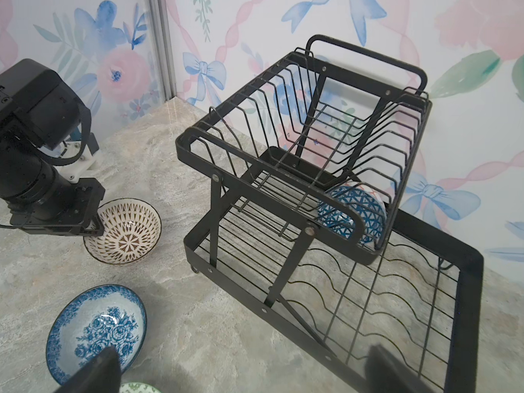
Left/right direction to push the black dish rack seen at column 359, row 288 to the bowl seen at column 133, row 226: left.
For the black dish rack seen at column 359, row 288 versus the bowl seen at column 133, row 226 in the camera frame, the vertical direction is down.
